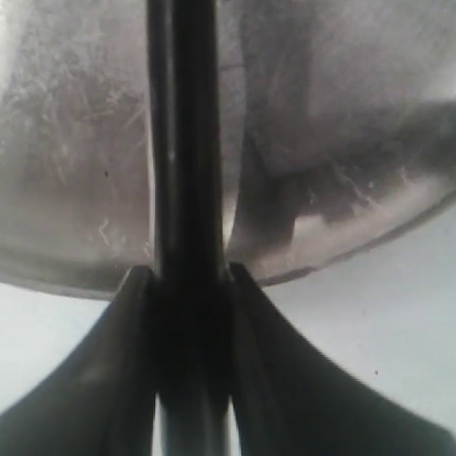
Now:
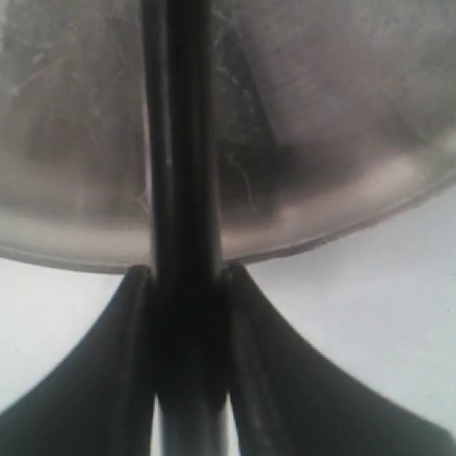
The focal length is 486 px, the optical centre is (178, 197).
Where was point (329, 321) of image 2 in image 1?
hidden
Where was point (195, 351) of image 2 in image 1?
on the gripper
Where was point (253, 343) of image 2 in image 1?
on the gripper
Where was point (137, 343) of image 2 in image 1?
on the gripper
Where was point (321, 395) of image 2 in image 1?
on the gripper
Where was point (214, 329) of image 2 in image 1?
on the gripper
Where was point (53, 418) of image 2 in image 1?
on the gripper
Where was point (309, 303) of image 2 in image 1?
hidden
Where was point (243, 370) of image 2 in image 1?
on the gripper
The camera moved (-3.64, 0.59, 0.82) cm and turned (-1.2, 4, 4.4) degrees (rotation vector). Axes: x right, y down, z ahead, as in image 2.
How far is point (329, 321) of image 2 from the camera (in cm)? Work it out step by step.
In image 1: hidden, so can't triangulate
Depth by eye ≈ 17.1 cm
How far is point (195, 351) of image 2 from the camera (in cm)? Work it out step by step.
In image 1: it moves with the camera, so can't triangulate
Depth by eye ≈ 9.4 cm
